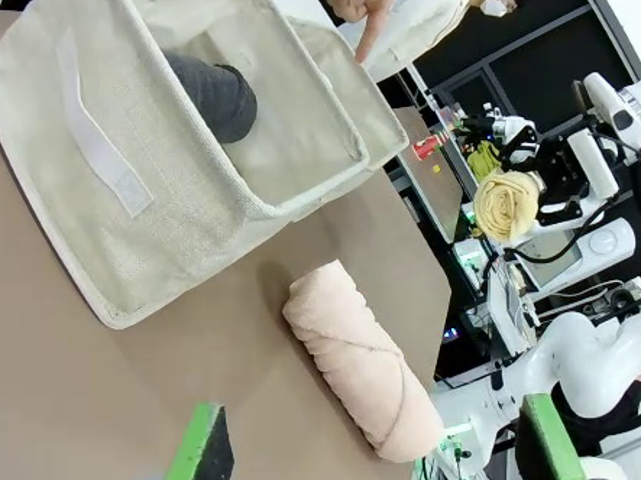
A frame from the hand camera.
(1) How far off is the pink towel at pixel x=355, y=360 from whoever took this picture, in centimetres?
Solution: 47.6 centimetres
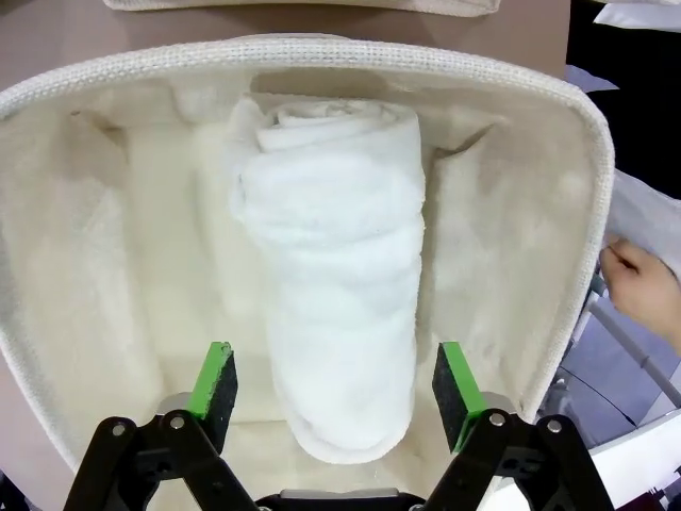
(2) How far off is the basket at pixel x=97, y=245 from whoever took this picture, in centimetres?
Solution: 17.3 centimetres
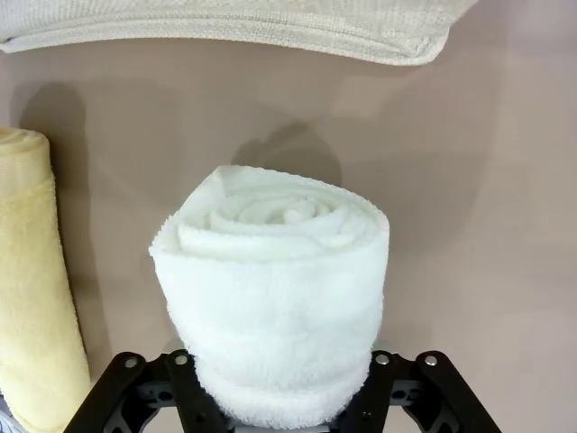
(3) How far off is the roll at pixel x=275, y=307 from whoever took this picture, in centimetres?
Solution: 7.7 centimetres
